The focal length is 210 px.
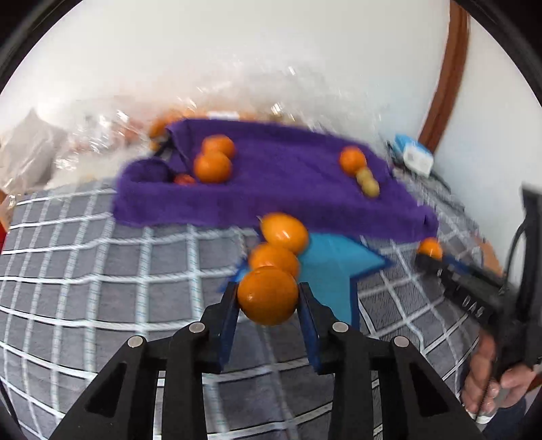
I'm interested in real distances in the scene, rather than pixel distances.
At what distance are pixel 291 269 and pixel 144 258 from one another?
118 mm

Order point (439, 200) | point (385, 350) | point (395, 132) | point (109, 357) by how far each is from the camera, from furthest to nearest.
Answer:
point (395, 132)
point (439, 200)
point (109, 357)
point (385, 350)

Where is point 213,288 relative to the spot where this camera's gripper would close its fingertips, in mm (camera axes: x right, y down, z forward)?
(-40, 4, 16)

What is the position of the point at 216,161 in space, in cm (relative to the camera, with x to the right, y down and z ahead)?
(-5.4, -7.8, 20.6)

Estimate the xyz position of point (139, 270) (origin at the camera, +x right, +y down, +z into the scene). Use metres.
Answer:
(-0.103, 0.028, 0.142)

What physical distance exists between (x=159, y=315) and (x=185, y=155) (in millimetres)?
197

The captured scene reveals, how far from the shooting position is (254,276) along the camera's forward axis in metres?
0.108

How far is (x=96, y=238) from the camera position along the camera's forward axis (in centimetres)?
15.0

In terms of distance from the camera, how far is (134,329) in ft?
0.362

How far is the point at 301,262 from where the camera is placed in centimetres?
17.6

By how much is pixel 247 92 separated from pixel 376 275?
1.269ft

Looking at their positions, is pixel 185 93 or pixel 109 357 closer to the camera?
pixel 109 357

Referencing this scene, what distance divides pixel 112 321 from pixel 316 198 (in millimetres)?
193

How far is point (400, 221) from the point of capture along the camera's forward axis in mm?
198

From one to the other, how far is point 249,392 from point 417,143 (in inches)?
24.31

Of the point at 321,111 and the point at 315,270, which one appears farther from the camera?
the point at 321,111

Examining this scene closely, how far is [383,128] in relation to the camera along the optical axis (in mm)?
486

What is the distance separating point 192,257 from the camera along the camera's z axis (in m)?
0.161

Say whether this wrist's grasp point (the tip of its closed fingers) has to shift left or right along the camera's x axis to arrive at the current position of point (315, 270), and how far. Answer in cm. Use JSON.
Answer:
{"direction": "right", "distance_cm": 4.1}

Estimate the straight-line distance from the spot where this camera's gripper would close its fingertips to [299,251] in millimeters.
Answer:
49

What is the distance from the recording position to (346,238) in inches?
8.02

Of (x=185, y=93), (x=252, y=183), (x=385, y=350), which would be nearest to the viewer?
(x=385, y=350)

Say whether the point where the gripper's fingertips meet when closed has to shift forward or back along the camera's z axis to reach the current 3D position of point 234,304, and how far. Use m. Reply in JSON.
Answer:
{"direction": "back", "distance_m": 0.033}

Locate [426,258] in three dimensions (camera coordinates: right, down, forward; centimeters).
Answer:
(16.2, 2.4, 16.6)

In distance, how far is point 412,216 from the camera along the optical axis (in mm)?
196

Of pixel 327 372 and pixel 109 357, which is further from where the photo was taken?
pixel 109 357

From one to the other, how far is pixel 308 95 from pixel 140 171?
363mm
